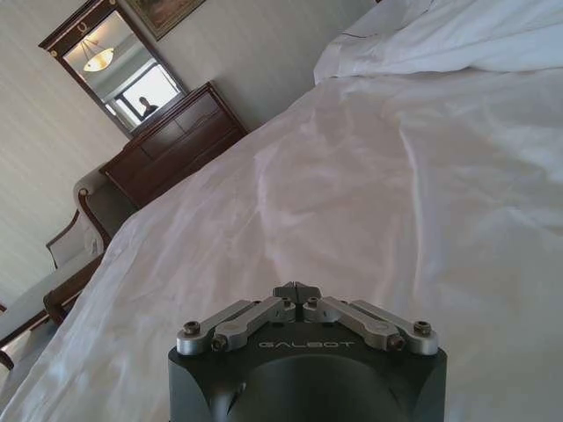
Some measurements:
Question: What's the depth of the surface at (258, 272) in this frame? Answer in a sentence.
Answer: It's 0.469 m away.

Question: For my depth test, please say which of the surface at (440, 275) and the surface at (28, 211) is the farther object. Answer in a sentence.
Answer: That's the surface at (28, 211).

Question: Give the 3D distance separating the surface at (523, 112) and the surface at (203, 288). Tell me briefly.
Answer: ~0.471 m

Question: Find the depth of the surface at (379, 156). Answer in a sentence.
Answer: That's 0.512 m.

